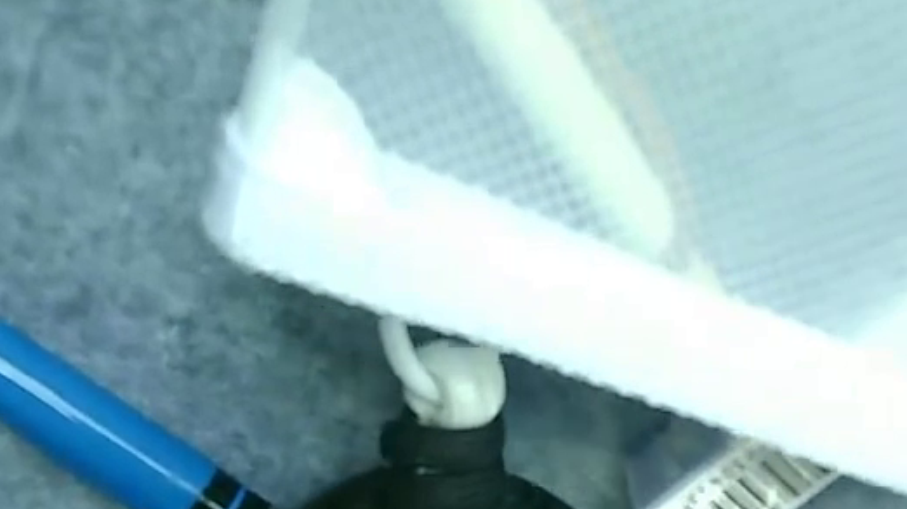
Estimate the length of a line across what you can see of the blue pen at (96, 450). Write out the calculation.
Physical size ~ 1.2 cm
Opposite edges: (79, 476), (127, 405)
Apparent size = sqrt((127 - 79)**2 + (476 - 405)**2) = 86 px
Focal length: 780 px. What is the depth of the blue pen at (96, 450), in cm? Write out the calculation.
Depth = focal length * physical size / apparent size = 780 * 1.2 / 86 = 10.9 cm
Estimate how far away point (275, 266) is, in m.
0.071
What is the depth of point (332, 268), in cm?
7.1
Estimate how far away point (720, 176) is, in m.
0.104
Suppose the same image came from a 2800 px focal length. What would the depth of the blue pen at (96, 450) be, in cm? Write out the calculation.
Depth = focal length * physical size / apparent size = 2800 * 1.2 / 86 = 39.1 cm
